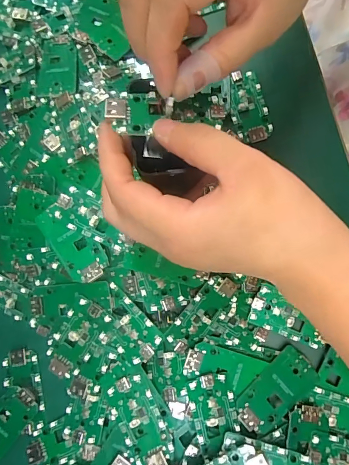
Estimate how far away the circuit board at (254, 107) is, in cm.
29.1
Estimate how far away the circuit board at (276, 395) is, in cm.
24.8
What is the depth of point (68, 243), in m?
0.25
